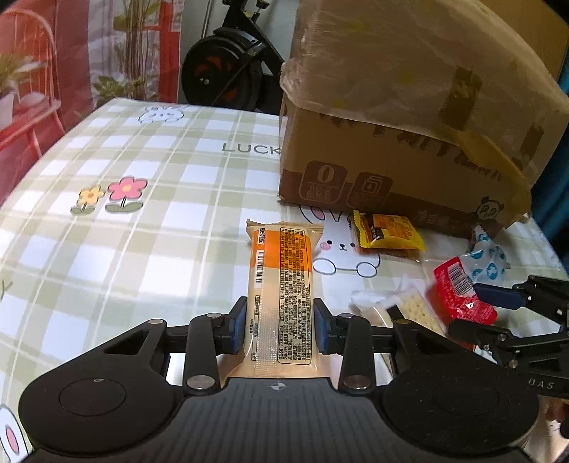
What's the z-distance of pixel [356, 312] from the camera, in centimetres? Approximately 18.5 centimetres
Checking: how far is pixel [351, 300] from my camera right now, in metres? Approximately 0.191 metres
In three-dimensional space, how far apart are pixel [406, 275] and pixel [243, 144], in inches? Approximately 9.5 inches
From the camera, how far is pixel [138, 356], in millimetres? Approximately 67 millimetres
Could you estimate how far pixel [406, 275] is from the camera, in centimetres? Approximately 21.8 centimetres
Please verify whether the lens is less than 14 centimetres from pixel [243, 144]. No
